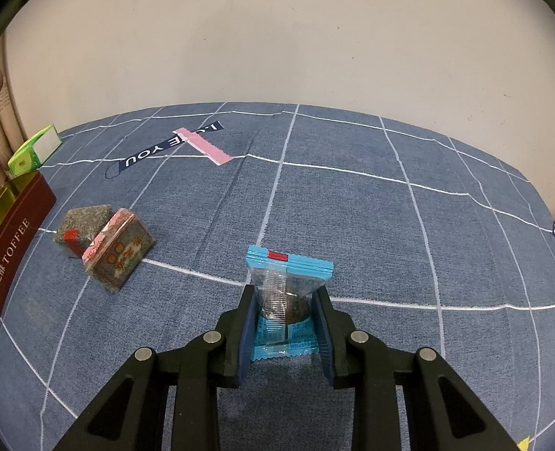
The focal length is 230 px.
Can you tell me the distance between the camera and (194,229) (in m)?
0.16

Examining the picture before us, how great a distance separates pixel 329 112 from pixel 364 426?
0.35 meters

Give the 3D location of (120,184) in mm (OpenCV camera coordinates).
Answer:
(-170, -46, 208)

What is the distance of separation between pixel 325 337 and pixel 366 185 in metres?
0.16

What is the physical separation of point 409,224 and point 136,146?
13.04 inches

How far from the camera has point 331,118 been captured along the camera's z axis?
0.29 m

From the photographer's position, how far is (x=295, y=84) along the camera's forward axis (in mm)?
310

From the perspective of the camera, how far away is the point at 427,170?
8.63 inches

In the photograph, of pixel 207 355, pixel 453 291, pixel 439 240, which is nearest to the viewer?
pixel 207 355

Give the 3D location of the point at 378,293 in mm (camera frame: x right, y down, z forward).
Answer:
(62, 41, 129)

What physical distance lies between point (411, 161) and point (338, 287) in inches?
7.40

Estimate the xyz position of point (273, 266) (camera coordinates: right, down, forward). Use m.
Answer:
(-0.002, 0.020, 0.111)

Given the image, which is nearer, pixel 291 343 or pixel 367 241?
pixel 291 343

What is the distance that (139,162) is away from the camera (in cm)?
23.2

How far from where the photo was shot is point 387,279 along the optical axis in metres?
0.14

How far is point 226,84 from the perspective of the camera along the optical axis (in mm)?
326

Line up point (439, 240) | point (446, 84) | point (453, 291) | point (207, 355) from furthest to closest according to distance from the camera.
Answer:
point (446, 84) → point (439, 240) → point (453, 291) → point (207, 355)

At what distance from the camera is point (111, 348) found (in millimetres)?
101

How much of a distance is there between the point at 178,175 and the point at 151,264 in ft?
0.33

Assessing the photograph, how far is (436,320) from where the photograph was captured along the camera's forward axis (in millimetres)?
112

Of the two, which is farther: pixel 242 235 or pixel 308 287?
pixel 242 235

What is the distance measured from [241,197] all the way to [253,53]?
260 millimetres

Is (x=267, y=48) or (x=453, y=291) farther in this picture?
(x=267, y=48)
